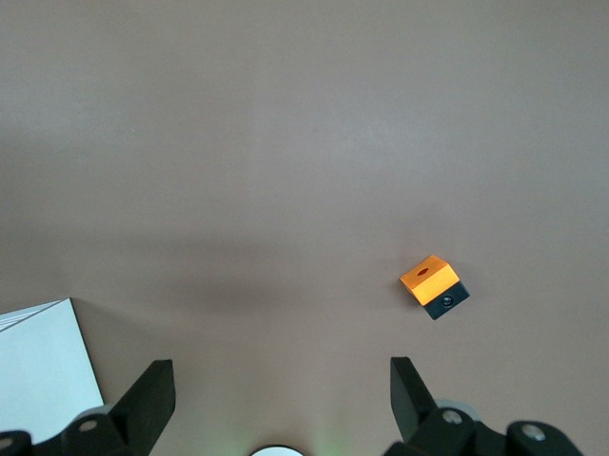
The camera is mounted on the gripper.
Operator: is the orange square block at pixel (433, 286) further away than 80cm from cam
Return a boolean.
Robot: false
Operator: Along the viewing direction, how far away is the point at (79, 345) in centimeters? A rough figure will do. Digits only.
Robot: 64
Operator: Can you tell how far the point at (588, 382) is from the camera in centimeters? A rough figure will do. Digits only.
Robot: 68
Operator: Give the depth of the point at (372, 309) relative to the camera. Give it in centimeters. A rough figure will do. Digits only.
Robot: 66
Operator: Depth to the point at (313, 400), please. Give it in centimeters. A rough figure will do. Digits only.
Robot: 68
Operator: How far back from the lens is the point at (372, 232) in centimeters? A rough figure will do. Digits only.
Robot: 64
